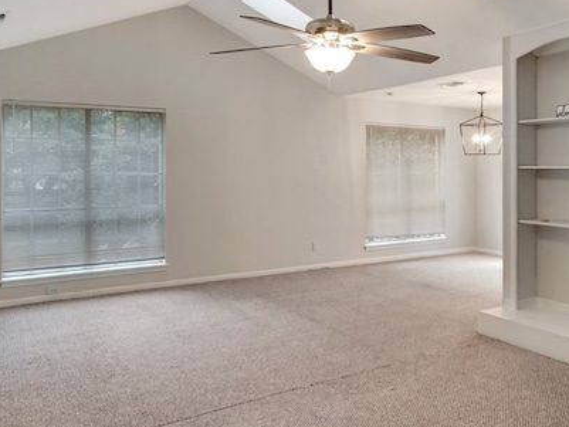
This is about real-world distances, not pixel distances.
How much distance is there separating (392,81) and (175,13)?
2692 mm

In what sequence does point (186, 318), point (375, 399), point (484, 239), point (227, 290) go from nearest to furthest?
point (375, 399)
point (186, 318)
point (227, 290)
point (484, 239)

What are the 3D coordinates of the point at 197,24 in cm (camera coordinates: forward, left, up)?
(638, 103, 228)

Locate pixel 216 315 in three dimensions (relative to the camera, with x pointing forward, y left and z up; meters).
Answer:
(4.95, 0.63, -0.97)

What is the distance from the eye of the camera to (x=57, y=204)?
18.9ft

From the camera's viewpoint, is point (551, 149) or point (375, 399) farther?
point (551, 149)

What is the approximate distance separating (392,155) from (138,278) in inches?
166

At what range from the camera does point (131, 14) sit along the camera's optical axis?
5.81 m

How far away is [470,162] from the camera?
870 centimetres

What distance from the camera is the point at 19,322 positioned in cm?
489

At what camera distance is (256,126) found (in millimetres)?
6836

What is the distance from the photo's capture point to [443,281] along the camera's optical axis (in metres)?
6.22

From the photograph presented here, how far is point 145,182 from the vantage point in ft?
20.3

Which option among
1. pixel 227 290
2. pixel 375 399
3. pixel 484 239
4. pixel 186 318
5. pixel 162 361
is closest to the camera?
pixel 375 399

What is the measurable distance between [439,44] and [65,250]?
4.46m

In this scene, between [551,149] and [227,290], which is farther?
[227,290]

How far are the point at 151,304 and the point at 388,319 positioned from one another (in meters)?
2.44

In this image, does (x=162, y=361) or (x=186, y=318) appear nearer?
(x=162, y=361)

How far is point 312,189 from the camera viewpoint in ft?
23.9

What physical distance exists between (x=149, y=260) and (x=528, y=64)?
4.57m

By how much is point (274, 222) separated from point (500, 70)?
340 cm

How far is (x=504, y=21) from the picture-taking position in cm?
405

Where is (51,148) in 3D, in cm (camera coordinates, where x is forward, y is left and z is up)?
(573, 244, 69)
